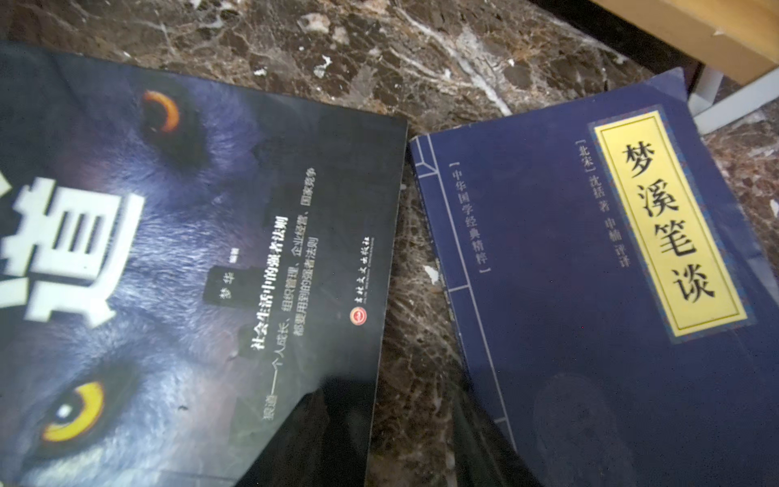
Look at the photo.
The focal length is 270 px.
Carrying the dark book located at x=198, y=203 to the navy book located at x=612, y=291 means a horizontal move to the right in the frame.
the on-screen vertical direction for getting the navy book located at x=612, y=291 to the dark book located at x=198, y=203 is up
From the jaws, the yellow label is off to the right as seen in the photo.
